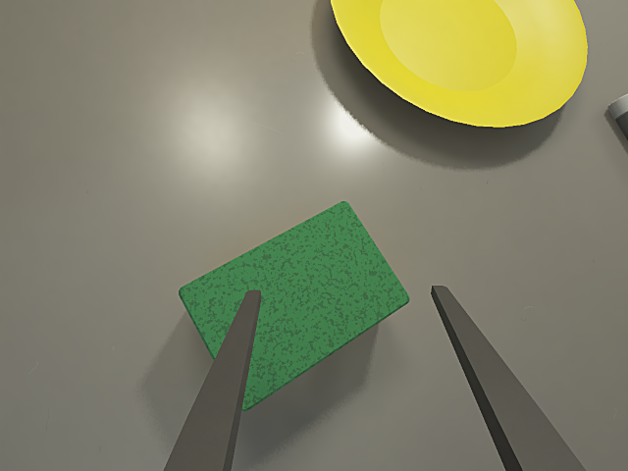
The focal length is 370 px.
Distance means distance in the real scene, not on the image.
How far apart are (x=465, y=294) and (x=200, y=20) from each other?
0.25 metres

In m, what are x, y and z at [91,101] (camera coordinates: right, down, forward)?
(-0.133, -0.080, 0.223)

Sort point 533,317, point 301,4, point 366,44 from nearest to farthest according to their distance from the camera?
point 533,317 → point 366,44 → point 301,4

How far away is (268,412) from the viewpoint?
190mm

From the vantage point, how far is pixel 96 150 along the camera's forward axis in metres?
0.21

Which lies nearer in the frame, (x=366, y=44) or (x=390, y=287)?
(x=390, y=287)

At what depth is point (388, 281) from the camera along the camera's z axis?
17.9 centimetres

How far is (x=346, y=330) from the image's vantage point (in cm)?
16.9

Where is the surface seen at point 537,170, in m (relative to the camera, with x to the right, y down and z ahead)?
(0.156, -0.046, 0.262)

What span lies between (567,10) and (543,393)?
27.8cm

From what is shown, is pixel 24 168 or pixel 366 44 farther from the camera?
pixel 366 44

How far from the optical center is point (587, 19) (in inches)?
12.49

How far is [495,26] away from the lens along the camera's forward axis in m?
0.29

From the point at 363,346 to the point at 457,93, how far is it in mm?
186

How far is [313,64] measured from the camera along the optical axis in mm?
257

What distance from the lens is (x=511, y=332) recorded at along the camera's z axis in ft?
0.73

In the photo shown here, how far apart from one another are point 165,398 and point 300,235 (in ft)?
0.34
